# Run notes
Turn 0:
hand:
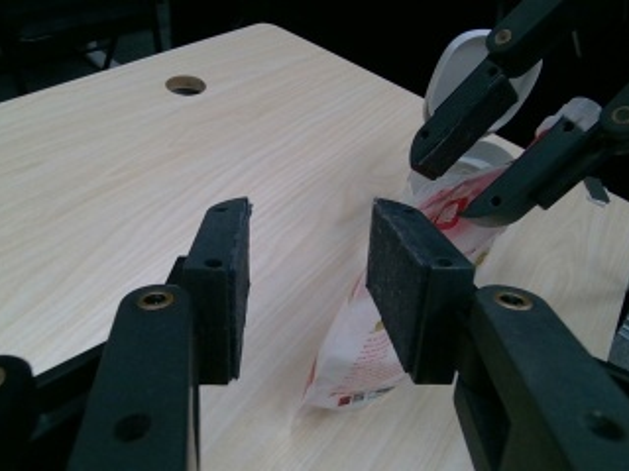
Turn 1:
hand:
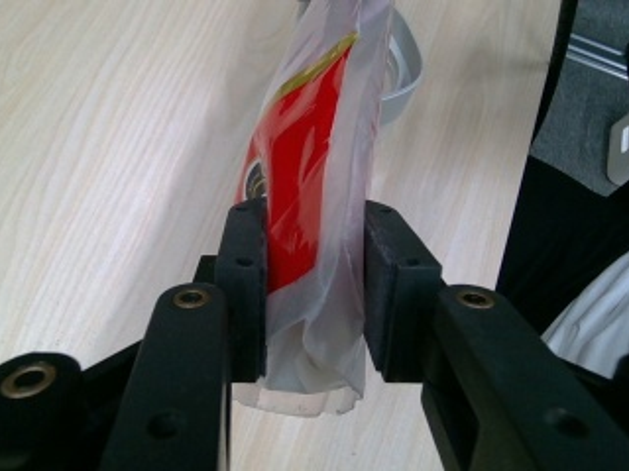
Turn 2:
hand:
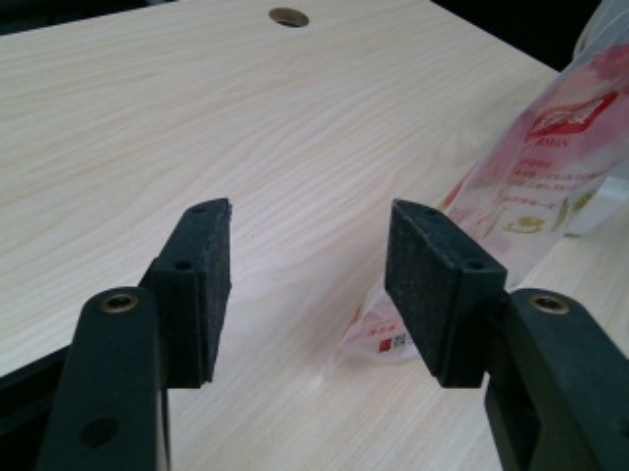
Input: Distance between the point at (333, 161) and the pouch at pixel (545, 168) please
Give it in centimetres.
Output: roughly 22.3 cm
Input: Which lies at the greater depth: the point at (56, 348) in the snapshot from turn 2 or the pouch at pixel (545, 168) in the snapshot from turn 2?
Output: the point at (56, 348) in the snapshot from turn 2
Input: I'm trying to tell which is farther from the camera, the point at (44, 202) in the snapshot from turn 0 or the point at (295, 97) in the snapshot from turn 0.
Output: The point at (295, 97) in the snapshot from turn 0, it's more distant.
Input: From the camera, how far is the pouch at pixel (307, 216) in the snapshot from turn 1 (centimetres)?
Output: That's 9.6 cm.
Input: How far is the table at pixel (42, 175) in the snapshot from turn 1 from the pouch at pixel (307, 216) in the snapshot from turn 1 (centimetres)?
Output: Just about 30.9 cm.
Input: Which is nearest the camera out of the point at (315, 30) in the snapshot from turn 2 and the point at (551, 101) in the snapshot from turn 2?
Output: Should be the point at (551, 101) in the snapshot from turn 2.
